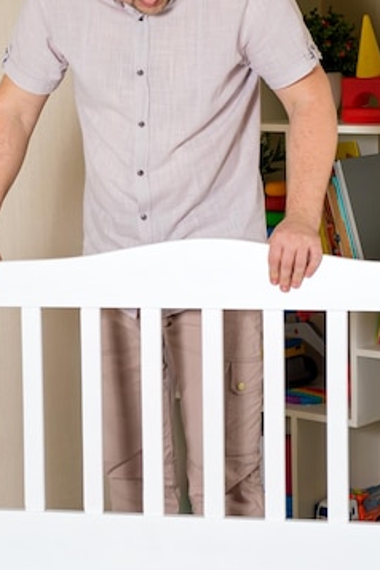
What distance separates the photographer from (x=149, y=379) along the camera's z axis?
6.59 ft

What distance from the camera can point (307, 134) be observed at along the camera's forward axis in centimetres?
206

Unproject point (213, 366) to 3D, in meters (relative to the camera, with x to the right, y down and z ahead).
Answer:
(0.03, 0.11, 1.99)

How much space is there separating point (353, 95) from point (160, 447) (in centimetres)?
101

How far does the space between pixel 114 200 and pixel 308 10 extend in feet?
3.04

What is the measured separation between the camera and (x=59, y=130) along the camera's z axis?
2.87 meters

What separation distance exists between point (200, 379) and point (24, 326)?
0.32m

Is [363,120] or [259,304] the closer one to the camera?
[259,304]

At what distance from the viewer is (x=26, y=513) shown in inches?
80.7

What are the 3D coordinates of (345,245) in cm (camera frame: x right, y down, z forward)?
(30, -8, 276)

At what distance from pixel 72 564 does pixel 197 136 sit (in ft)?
2.11

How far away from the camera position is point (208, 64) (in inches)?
81.6

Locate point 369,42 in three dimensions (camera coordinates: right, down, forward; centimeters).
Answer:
(35, -47, 278)

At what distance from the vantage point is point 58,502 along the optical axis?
2.94 meters

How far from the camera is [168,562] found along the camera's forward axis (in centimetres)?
201

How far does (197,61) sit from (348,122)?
73cm

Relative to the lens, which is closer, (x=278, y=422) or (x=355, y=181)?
(x=278, y=422)

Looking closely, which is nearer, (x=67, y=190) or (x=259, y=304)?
(x=259, y=304)

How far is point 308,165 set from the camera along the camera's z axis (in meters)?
2.04

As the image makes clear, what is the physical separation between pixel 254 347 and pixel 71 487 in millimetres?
932

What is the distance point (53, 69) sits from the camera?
7.10ft
